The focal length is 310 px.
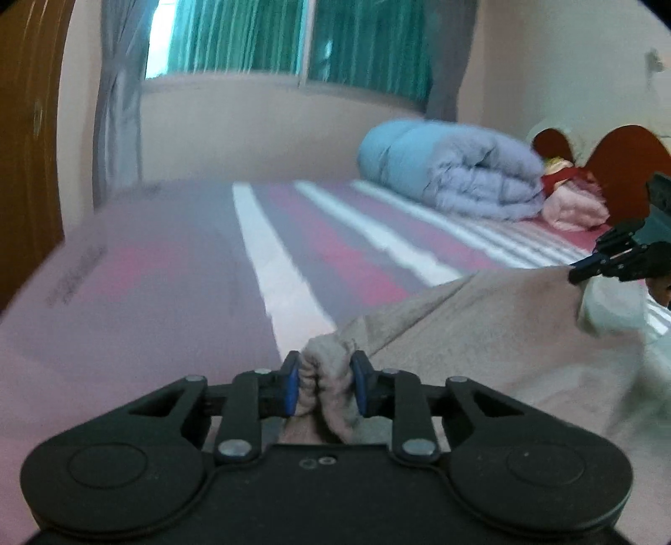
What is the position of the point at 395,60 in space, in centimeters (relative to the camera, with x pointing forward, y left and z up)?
(135.6, -34.5, 119.8)

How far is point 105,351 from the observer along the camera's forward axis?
8.68 inches

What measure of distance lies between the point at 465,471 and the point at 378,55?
1.777 metres

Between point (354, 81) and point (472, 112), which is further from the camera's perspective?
point (472, 112)

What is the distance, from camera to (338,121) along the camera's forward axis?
1.360 meters

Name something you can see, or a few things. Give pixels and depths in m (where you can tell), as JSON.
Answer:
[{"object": "beige pants", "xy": [503, 335]}, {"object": "striped bed", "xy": [209, 260], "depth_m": 0.406}, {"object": "rolled blue blanket", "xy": [453, 172], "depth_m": 0.726}, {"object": "pink cloth", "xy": [574, 209], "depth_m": 0.884}]

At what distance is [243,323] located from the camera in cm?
29.0

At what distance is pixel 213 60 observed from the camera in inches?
42.36

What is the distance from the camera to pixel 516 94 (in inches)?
53.21

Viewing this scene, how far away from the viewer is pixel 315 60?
4.013 feet

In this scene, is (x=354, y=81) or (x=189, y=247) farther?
(x=354, y=81)

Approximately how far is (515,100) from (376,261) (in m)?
1.728

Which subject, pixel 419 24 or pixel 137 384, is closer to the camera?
pixel 137 384

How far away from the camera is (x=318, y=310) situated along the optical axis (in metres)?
0.322

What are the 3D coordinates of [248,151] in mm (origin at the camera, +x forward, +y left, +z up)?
(1254, 363, 570)

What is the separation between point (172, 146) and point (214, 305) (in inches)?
44.65

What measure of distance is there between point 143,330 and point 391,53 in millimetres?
1743

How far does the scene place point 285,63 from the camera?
3.871 feet
